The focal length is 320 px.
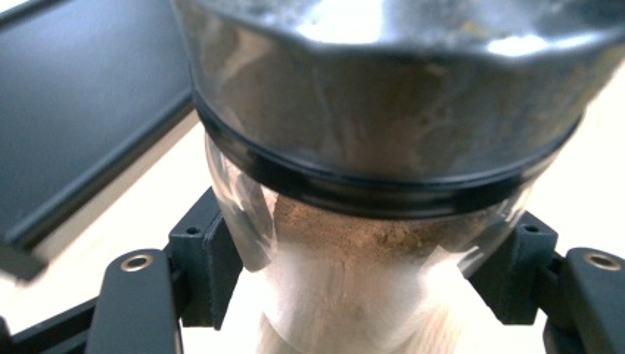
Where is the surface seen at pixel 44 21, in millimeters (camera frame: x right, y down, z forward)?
(-203, -118, 241)

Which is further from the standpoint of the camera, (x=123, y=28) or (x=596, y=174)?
(x=123, y=28)

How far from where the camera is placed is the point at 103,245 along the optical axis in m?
0.144

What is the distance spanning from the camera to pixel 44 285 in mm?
134

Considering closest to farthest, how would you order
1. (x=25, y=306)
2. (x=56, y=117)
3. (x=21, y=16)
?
(x=25, y=306) → (x=56, y=117) → (x=21, y=16)

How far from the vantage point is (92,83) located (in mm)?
196

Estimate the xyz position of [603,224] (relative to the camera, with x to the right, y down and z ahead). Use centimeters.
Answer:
(12.8, 2.1, 14.0)

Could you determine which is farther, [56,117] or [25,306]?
[56,117]

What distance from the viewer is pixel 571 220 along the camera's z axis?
0.142 meters

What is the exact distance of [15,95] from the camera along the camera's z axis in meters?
0.190

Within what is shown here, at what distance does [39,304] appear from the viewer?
0.129 metres

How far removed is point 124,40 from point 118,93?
60 mm

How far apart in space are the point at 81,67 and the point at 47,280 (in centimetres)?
14.1

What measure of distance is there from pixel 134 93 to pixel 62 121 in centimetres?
4.0

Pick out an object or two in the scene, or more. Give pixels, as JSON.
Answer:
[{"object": "jar", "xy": [369, 221]}]

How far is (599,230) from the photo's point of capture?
0.139 m

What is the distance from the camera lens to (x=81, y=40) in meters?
0.226
